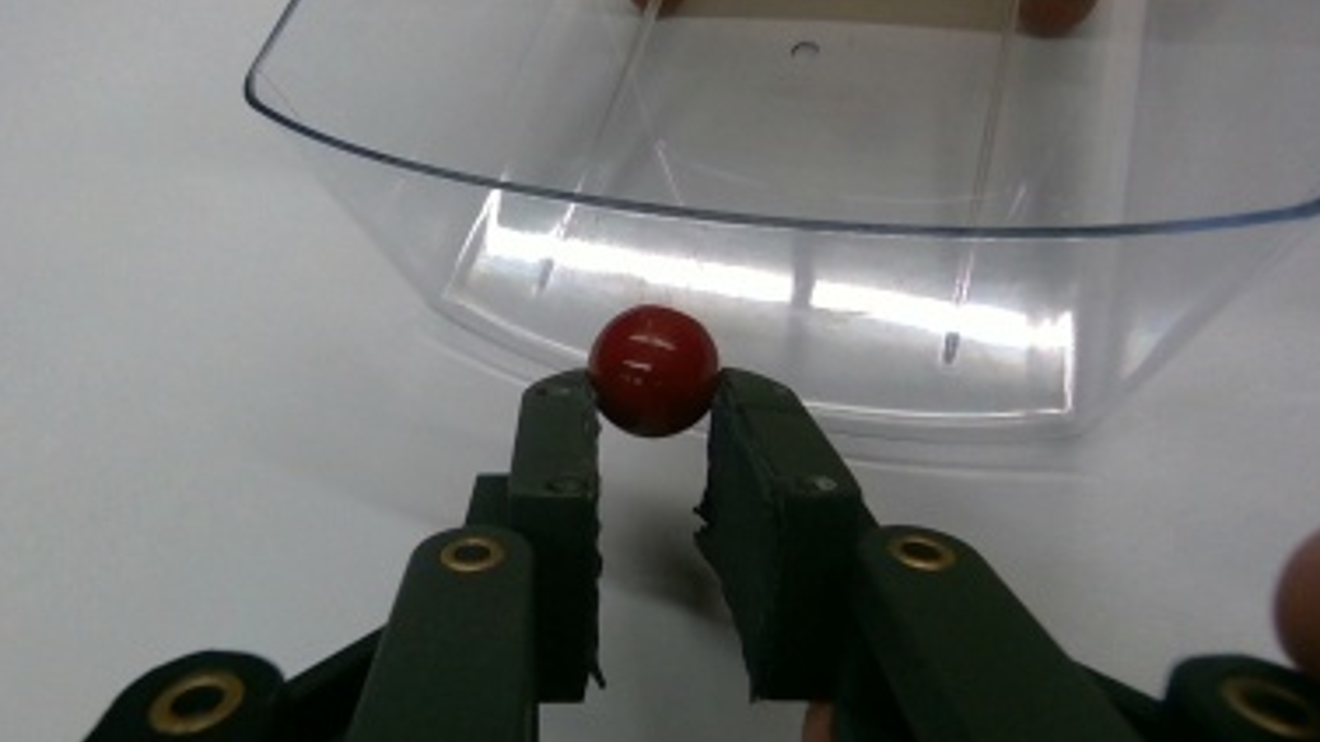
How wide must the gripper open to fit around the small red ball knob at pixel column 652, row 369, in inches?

0.6in

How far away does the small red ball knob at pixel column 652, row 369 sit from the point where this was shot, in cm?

8.4cm

